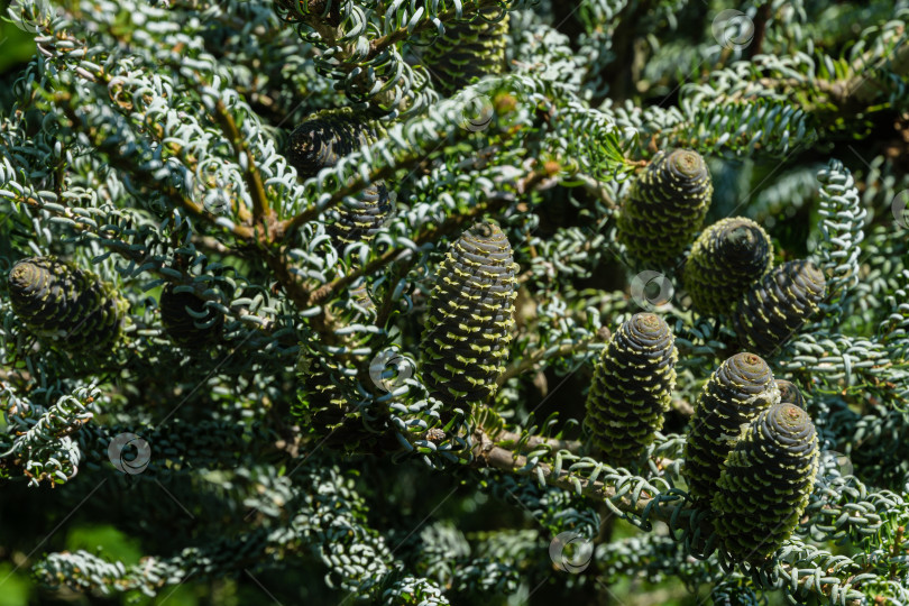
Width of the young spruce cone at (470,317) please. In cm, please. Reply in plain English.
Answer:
Just about 2.6 cm.
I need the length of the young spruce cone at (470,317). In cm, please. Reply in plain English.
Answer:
I'd put the young spruce cone at (470,317) at 5.7 cm.
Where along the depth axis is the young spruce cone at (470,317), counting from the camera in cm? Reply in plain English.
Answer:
Approximately 39.4 cm.
